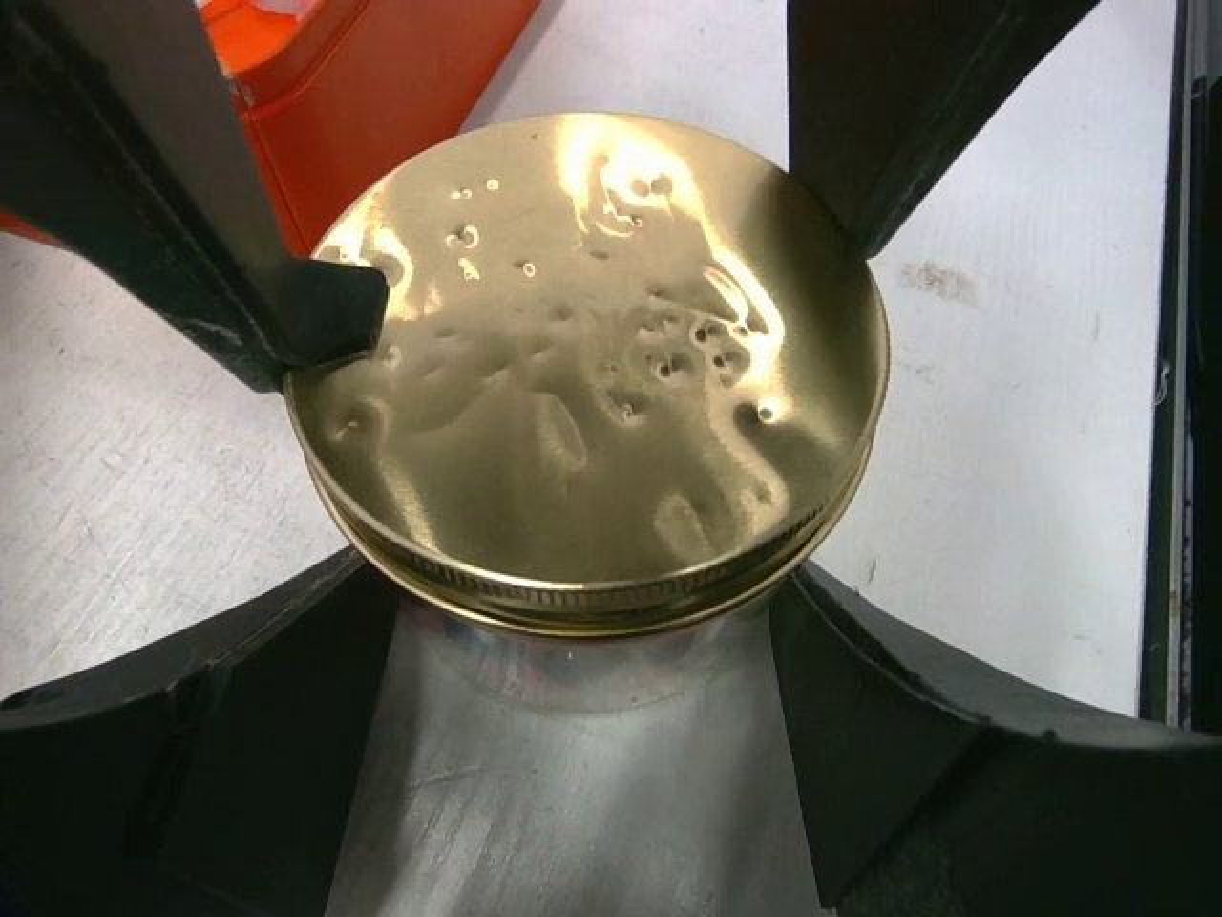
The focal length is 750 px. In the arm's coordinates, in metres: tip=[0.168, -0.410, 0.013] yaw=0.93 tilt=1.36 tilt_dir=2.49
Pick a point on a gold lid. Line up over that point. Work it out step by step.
Gold lid: pixel (613, 402)
Where the gripper would land: (582, 553)
Gap right in the image ≈ 0.003 m
Gap up in the image ≈ -0.004 m
Image right, in the arm's axes = (cos(yaw), sin(yaw)) = (cos(0.93), sin(0.93)) = (0.598, 0.802)
Image up, in the arm's axes = (-sin(yaw), cos(yaw)) = (-0.802, 0.598)
Move = gap right × image right + gap up × image up = 0.003 × (0.598, 0.802) + (-0.004) × (-0.802, 0.598) = (0.005, 0.000) m
New position = tip + move = (0.168, -0.410) + (0.005, 0.000) = (0.173, -0.410) m
Distance to move = √(0.005² + 0.000²) = 0.005 m
Lined up before the move (within 0.02 m)? 0.005 < 0.02, so yes
